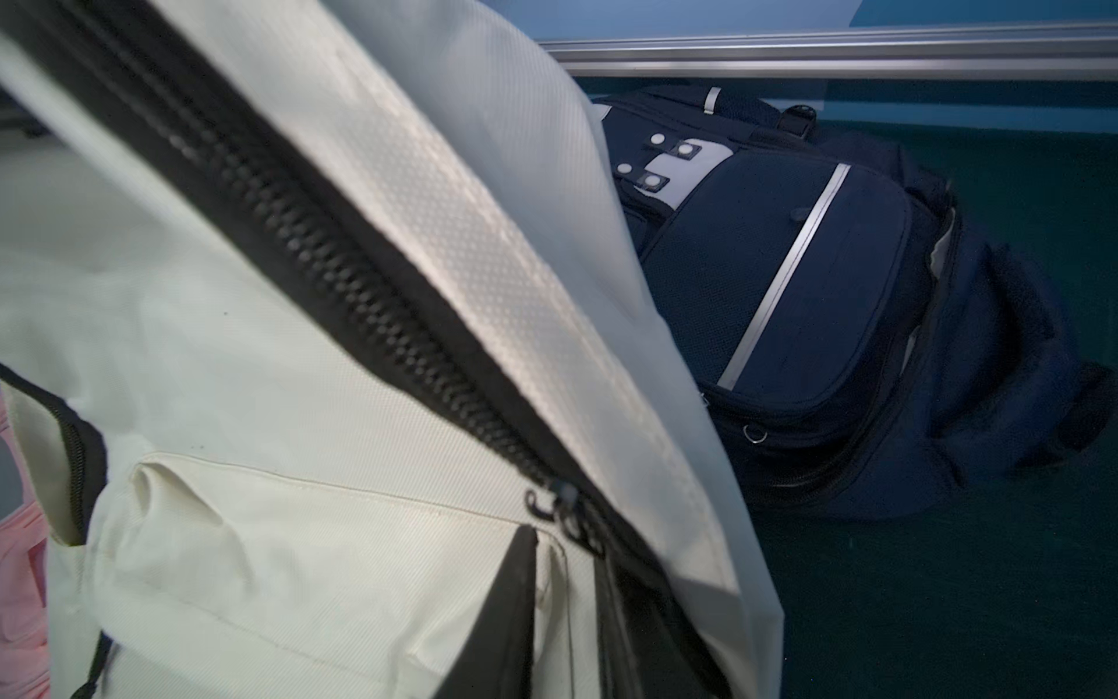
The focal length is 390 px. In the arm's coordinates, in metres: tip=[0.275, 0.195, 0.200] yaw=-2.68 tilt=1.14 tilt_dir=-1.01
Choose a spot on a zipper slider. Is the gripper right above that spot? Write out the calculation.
Zipper slider: at (559, 509)
Spot straight below the gripper: (559, 561)
Gap right in the image: about 0.007 m
Gap up in the image: about 0.002 m
Image right, in the arm's axes = (cos(yaw), sin(yaw)) = (cos(-2.68), sin(-2.68)) = (-0.895, -0.445)
Image up, in the arm's axes = (-sin(yaw), cos(yaw)) = (0.445, -0.895)
Move = gap right * image right + gap up * image up = 0.007 * (-0.895, -0.445) + 0.002 * (0.445, -0.895) = (-0.005, -0.005) m
Target = tip + move = (0.275, 0.195) + (-0.005, -0.005) = (0.270, 0.190) m
Length of the move = sqrt((-0.005)^2 + (-0.005)^2) = 0.007 m
Lined up (within 0.02 m)? 0.007 < 0.02, so yes
